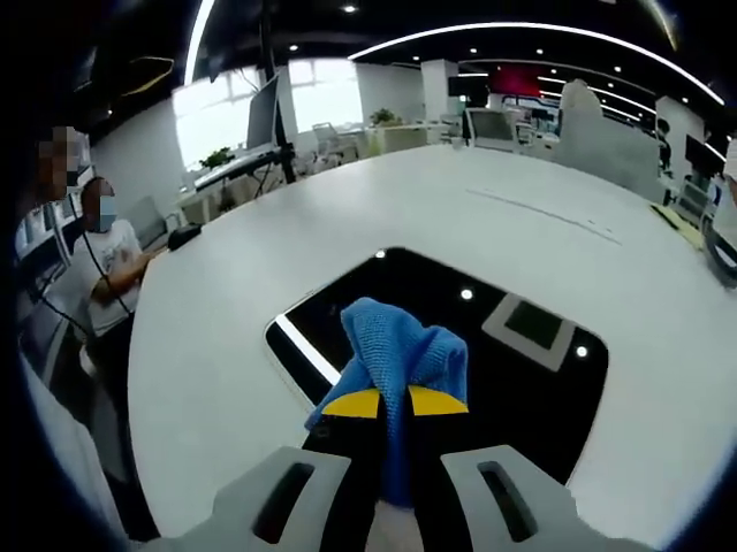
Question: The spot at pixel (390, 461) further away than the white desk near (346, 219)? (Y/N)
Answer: N

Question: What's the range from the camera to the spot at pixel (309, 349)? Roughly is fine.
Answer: ~16 centimetres

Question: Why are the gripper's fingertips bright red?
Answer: They aren't red, the fingertips are yellow.

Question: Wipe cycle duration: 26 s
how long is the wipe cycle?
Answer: 26 s

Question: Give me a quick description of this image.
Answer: A gripper holds a cloth over a glossy black panel on a table in a bright office, with a person seated off to the left.

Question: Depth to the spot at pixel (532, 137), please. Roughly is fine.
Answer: ~176 centimetres

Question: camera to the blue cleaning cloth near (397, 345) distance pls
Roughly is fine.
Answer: ~12 centimetres

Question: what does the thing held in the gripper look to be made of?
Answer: Soft woven fabric, maybe microfiber

